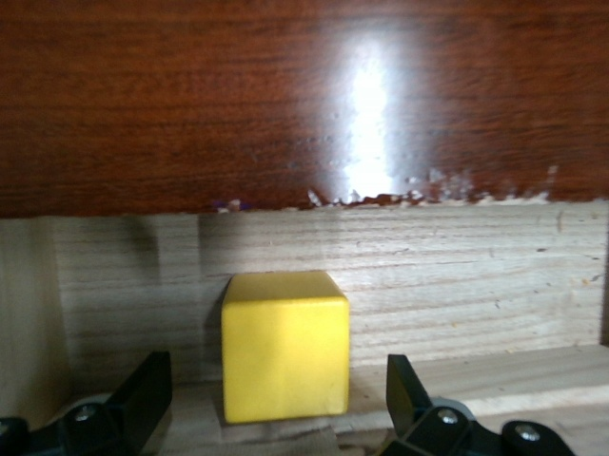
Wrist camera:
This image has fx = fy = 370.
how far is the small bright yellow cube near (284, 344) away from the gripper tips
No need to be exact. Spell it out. nineteen millimetres
